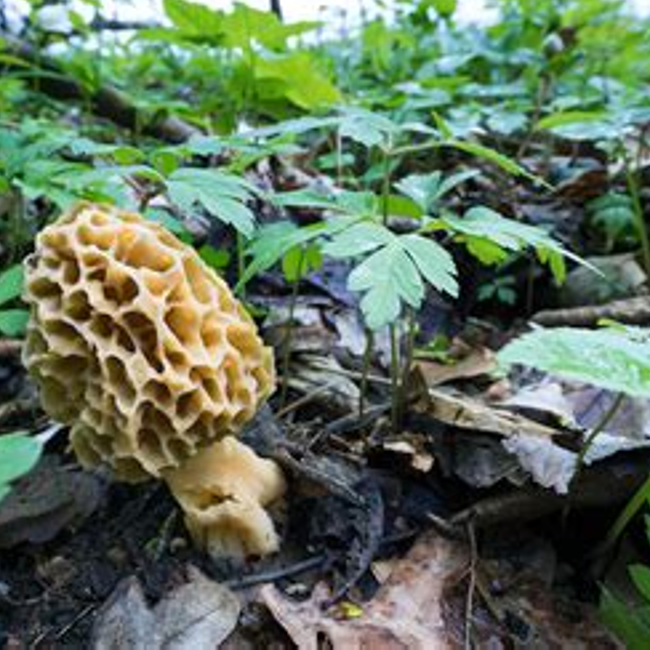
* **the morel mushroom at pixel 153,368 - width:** 5.6 cm
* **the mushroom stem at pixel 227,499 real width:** 2.9 cm
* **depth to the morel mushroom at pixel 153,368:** 23.2 cm
